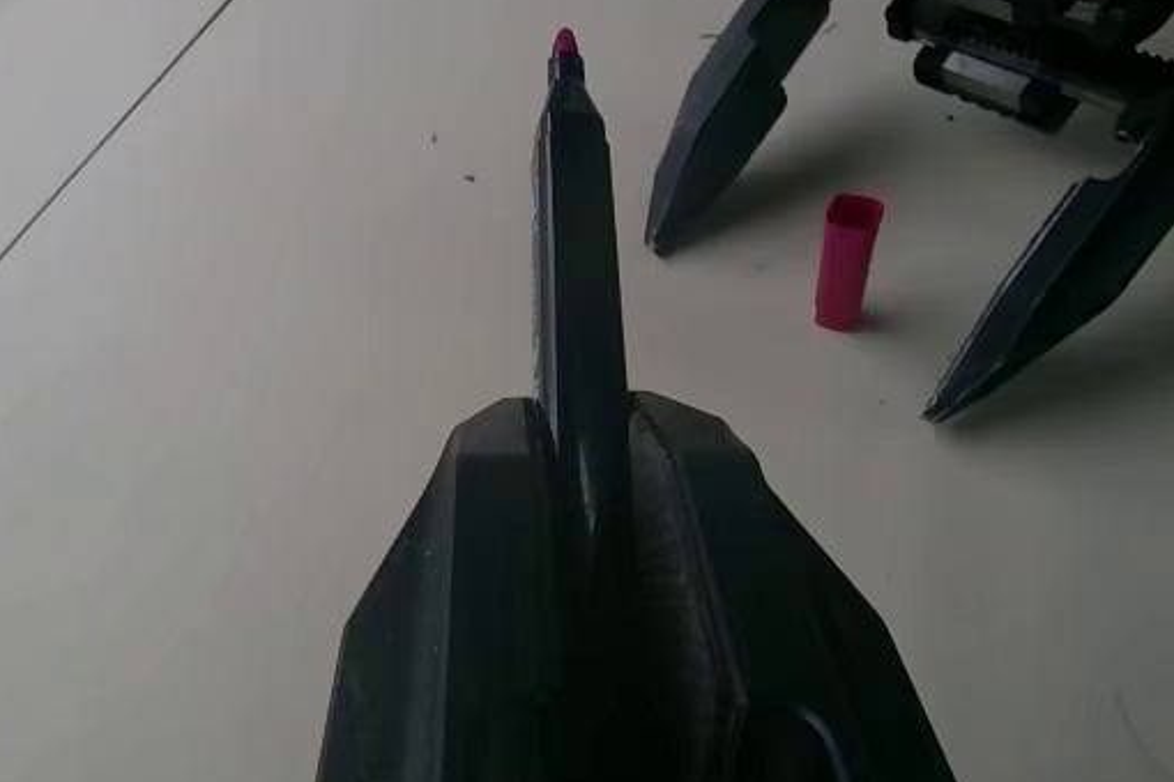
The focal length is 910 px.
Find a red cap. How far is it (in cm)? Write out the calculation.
Pixel: (852, 215)
Opposite edges: (838, 330), (857, 196)
Size in pixels = √((857 - 838)² + (330 - 196)²) = 135 px
Actual size ≈ 2.9 cm
Depth = focal length × actual size / size in pixels = 910 × 2.9 / 135 = 19.5 cm
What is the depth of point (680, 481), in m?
0.07
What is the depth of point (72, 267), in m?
0.23
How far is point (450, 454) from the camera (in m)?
0.08
